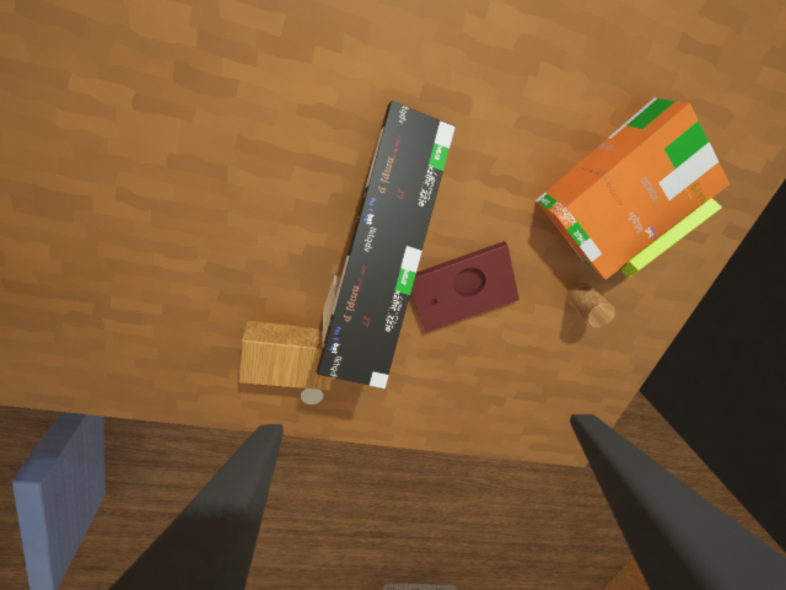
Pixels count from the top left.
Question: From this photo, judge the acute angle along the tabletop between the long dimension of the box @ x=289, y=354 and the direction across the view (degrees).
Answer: 13°

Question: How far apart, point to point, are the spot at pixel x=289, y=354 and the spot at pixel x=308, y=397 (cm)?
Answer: 8.5cm

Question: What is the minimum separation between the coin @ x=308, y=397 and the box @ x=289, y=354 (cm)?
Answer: 2.4cm

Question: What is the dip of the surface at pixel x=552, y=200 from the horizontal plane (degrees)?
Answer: 90°

